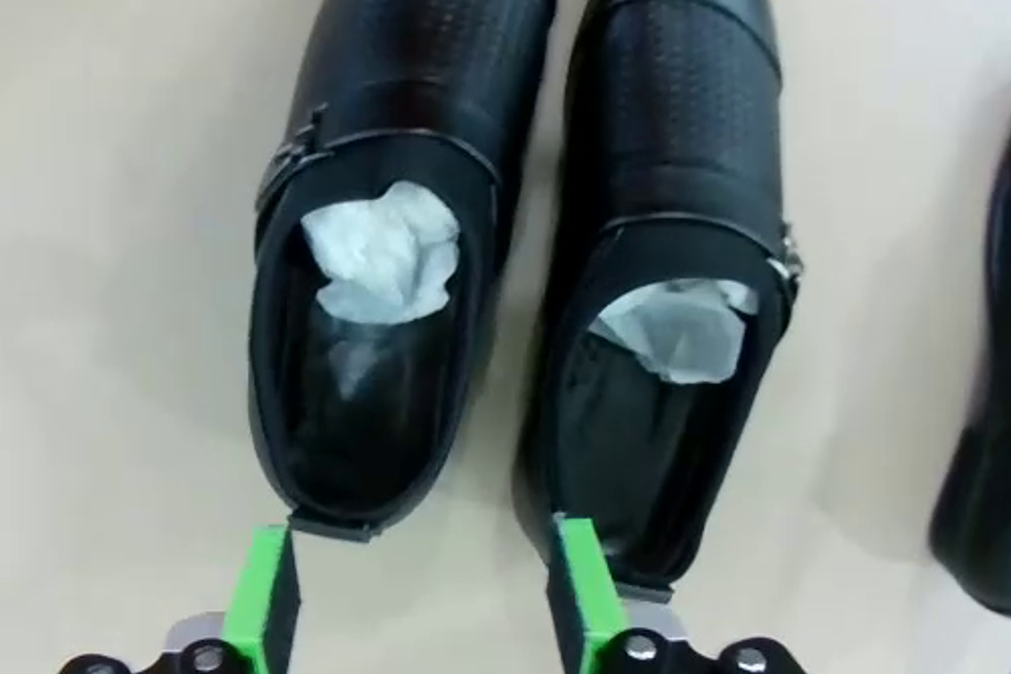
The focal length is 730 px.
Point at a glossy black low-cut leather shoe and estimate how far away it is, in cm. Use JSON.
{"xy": [424, 53], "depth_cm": 21.0}
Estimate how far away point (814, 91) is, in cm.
27.3
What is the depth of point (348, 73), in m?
0.21
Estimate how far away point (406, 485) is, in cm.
21.7
